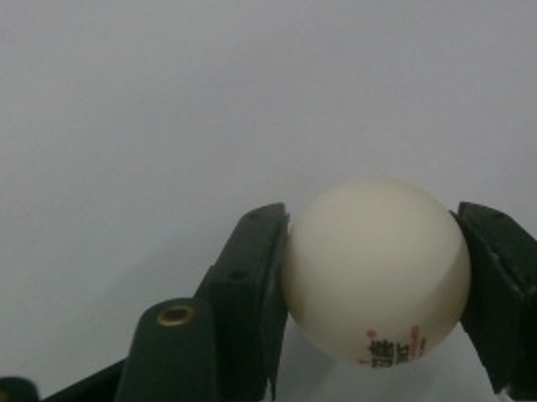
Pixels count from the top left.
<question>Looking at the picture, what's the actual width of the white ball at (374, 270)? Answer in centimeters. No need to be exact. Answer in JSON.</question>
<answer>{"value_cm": 3}</answer>
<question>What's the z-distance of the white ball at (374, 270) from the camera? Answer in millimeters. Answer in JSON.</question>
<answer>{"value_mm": 68}</answer>
